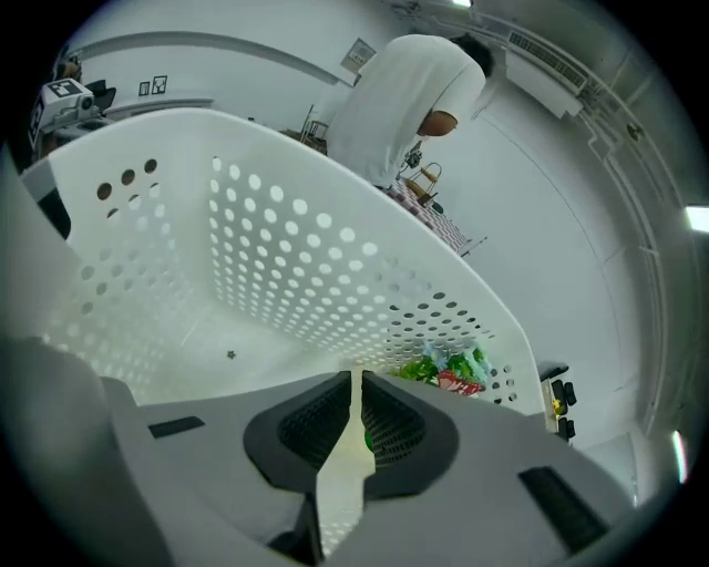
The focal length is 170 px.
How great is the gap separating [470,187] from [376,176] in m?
2.054

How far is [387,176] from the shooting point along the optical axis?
0.708 metres

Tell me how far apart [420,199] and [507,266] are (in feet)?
5.848

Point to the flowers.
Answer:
[447,370]

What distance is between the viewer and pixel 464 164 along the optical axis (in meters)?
1.741

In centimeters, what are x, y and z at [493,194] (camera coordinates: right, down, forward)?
(183.8, -124.0, 166.1)

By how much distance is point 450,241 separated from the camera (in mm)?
1077

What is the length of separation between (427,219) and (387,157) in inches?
21.75

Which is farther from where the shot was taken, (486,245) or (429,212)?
(486,245)

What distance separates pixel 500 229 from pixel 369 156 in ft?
7.292

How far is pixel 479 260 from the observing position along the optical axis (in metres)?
2.111

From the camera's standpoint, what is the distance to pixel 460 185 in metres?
1.903

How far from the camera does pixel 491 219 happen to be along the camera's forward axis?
1.806 meters

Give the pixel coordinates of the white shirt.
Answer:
[404,100]

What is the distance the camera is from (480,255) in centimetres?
207.6

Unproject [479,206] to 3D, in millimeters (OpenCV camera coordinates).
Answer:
(1707, -1118, 1848)

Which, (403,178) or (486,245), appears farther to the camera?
(486,245)

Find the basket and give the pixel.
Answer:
(277, 244)

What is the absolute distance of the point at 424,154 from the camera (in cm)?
202.2
